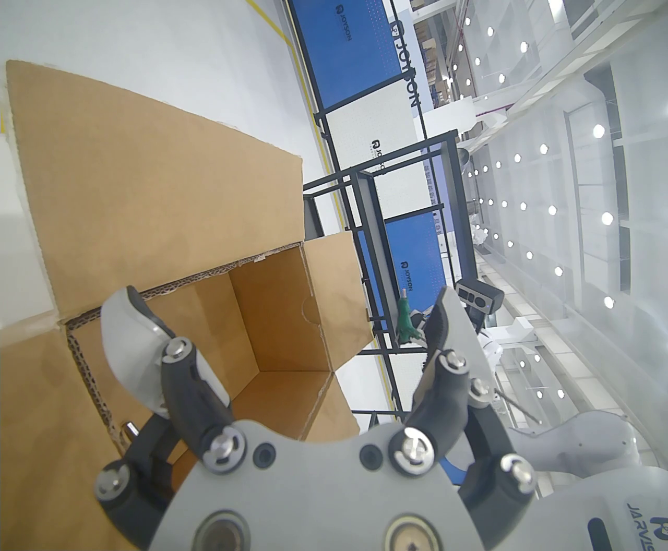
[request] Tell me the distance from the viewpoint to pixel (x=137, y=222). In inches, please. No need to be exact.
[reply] 6 in
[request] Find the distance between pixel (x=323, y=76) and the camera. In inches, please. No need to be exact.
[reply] 107 in
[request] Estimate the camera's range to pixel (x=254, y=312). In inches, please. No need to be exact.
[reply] 17 in
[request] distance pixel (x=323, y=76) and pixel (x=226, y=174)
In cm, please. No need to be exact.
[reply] 334 cm
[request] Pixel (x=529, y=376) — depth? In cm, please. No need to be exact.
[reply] 471 cm
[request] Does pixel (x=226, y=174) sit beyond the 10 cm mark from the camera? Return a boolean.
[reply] true
